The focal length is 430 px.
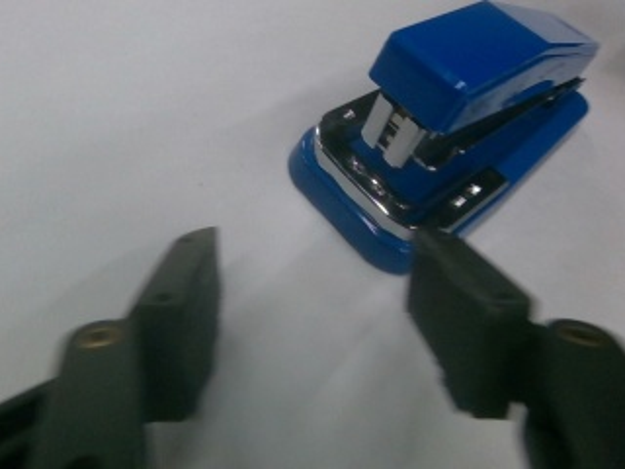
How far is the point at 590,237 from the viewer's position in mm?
163

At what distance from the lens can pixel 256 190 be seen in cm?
13.3

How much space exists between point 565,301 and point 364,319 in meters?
0.070

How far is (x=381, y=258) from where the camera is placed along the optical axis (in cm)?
12.7

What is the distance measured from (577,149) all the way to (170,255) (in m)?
0.181

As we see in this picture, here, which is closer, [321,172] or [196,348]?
[196,348]

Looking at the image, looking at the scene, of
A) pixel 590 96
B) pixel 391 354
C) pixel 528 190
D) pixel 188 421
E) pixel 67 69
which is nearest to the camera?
pixel 188 421

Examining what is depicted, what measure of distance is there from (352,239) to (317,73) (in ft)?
0.266

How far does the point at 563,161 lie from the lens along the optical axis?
183 millimetres

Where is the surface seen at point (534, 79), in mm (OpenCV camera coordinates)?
(61, -43, 123)

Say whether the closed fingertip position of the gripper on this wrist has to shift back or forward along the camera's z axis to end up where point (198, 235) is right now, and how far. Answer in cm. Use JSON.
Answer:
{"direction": "back", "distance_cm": 2.2}

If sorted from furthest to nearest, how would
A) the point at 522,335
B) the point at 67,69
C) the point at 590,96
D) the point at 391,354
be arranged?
the point at 590,96 > the point at 67,69 > the point at 391,354 > the point at 522,335

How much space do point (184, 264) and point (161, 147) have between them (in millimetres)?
68

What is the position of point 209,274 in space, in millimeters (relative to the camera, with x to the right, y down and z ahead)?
(-22, 8, 87)

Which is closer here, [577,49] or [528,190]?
[577,49]

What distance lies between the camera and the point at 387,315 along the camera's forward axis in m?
0.122

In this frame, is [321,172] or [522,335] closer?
[522,335]

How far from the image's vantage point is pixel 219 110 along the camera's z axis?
0.148 meters

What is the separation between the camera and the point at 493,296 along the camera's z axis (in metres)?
0.070

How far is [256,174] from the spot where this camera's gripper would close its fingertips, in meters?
0.039

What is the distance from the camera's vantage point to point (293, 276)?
0.121 metres

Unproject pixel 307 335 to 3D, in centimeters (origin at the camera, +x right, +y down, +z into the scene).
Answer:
(-0.2, 2.7, 11.2)

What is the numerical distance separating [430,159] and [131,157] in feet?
0.293

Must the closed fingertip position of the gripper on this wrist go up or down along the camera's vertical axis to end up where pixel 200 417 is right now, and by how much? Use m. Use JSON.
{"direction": "down", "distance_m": 0.034}

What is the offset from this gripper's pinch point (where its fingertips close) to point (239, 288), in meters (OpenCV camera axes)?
(-0.019, 0.007, 0.000)

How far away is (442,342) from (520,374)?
0.047 feet

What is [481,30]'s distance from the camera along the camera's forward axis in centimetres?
10.9
